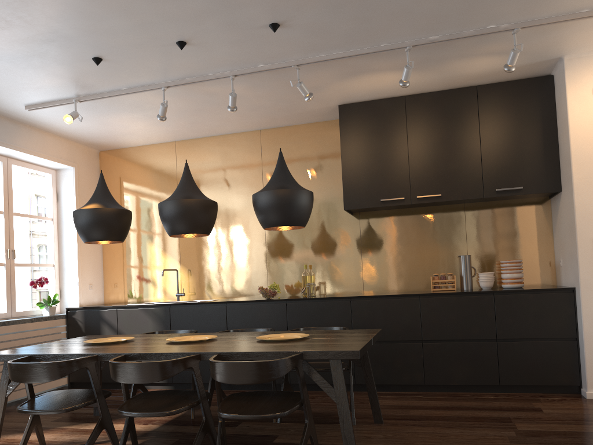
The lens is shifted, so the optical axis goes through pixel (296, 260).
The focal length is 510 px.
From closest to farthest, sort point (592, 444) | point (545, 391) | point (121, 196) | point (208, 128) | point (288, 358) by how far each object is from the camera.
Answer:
point (288, 358) < point (592, 444) < point (545, 391) < point (208, 128) < point (121, 196)

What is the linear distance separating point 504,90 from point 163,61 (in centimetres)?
301

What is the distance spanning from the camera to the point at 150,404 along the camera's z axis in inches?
115

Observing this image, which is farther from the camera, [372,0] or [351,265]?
[351,265]

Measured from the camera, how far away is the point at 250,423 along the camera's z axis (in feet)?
12.7

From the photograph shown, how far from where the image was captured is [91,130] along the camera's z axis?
5542 millimetres

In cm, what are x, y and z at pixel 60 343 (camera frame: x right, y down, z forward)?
(-175, 61, 380)

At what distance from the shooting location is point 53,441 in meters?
3.65

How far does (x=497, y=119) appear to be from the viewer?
4.69 metres

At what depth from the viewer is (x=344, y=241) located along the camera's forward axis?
18.1ft

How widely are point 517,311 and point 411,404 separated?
4.01ft

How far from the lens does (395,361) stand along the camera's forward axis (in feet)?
15.3

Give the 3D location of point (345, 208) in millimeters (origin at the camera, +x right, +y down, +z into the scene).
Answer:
(482, -520, 5048)

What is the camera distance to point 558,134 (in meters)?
4.53

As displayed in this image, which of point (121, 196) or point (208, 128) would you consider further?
point (121, 196)

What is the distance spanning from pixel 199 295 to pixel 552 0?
14.4 ft

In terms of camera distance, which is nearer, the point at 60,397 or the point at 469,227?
the point at 60,397

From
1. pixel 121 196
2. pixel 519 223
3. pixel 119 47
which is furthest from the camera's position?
pixel 121 196

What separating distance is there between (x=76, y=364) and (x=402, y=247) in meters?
3.46

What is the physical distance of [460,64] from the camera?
14.0 feet

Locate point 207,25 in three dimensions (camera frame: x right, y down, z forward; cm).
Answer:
(-59, -157, 342)

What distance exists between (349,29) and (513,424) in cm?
296

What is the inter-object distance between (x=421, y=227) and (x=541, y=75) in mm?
1750
